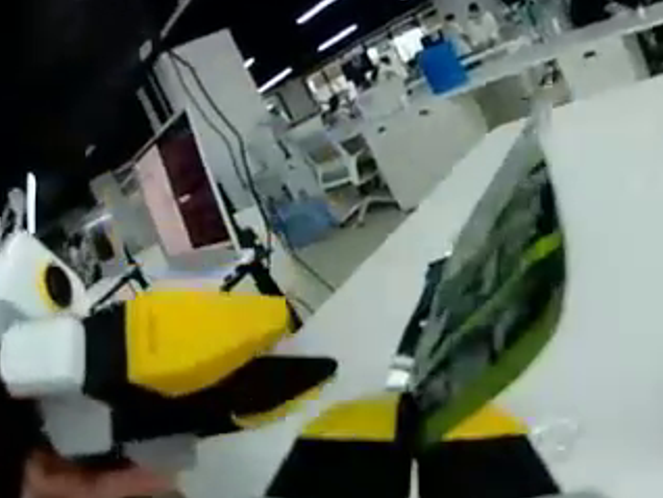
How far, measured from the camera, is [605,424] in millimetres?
241

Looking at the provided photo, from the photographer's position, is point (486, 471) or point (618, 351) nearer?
point (486, 471)

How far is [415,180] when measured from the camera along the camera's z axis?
9.978 feet

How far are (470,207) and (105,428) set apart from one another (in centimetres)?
70.3

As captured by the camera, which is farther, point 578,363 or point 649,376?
point 578,363

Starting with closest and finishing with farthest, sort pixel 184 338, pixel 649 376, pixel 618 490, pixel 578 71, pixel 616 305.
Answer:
pixel 184 338 < pixel 618 490 < pixel 649 376 < pixel 616 305 < pixel 578 71

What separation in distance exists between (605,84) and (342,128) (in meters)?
2.113

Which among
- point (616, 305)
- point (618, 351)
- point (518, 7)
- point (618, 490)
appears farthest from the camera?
point (518, 7)

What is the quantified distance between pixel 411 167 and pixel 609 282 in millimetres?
2736

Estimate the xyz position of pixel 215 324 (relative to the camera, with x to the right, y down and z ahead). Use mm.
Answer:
(-34, 22, 124)

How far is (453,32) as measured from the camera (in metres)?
4.859

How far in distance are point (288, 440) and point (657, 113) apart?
0.809 metres

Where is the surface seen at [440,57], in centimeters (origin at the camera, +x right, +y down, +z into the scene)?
(71.9, -130.9, 270.9)

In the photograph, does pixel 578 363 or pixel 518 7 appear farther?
pixel 518 7

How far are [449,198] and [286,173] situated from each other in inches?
135.23

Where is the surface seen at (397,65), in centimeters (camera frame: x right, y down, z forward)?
(75.3, -222.9, 494.8)

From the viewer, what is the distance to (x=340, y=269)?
3033mm

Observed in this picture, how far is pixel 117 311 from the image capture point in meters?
0.122

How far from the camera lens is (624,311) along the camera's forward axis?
31.7cm

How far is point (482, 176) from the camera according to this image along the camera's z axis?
2.791 ft

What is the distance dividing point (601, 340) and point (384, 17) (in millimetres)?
5541

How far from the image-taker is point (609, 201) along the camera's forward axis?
1.570 ft

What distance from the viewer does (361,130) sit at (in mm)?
3168
